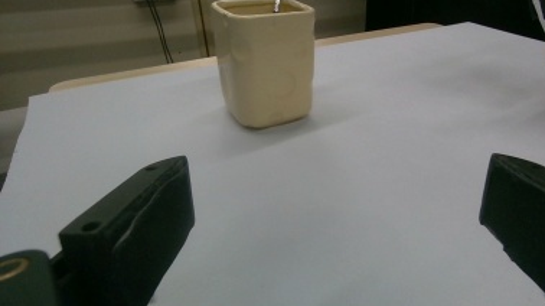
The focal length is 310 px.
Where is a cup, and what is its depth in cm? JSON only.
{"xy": [266, 61], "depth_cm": 27.3}
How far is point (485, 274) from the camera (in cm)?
18.6
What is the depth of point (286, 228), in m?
0.213
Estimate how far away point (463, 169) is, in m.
0.268
